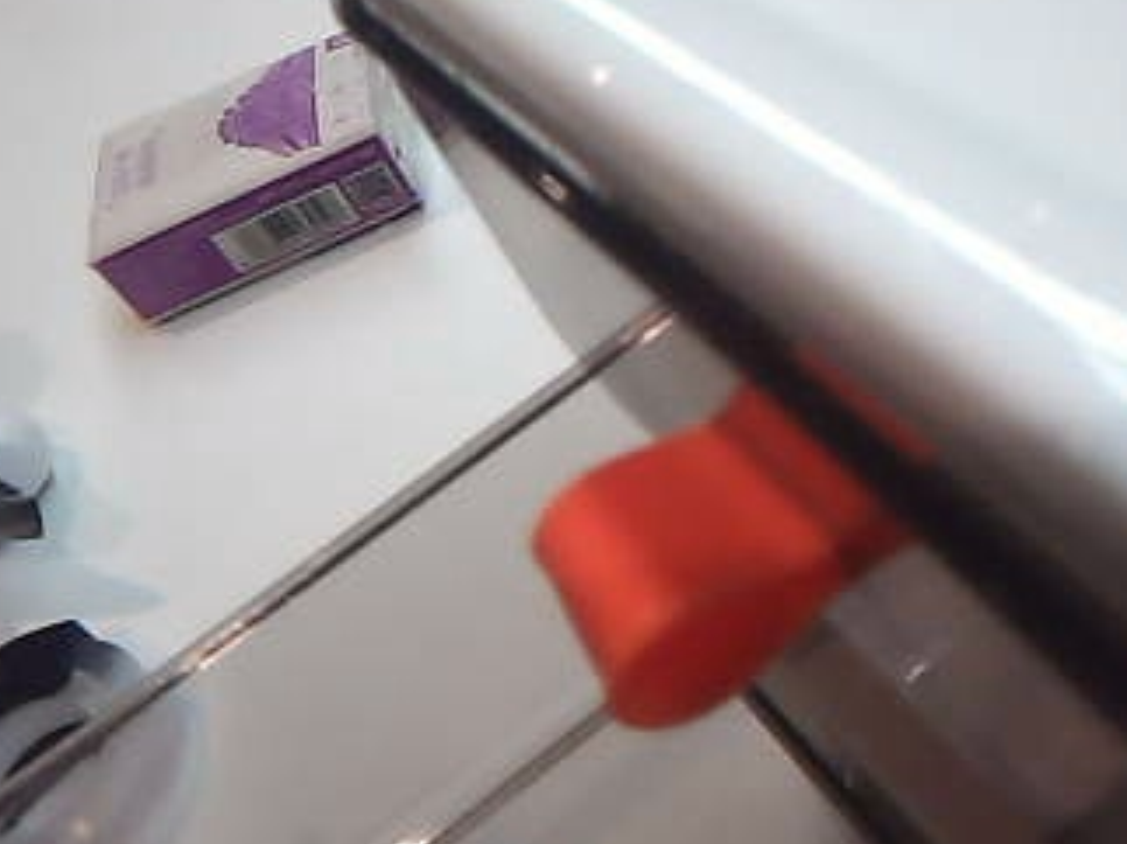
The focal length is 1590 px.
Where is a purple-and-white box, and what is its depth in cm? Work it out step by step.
Pixel: (257, 183)
Edge pixels: (87, 252), (377, 121)
Size in pixels = √((377 - 87)² + (252 - 121)²) = 318 px
True size ≈ 7.5 cm
Distance from the camera = focal length · true size / size in pixels = 1590 · 7.5 / 318 = 37.5 cm
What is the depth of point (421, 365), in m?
0.34
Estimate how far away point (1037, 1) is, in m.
0.08
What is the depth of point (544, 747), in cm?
26.0
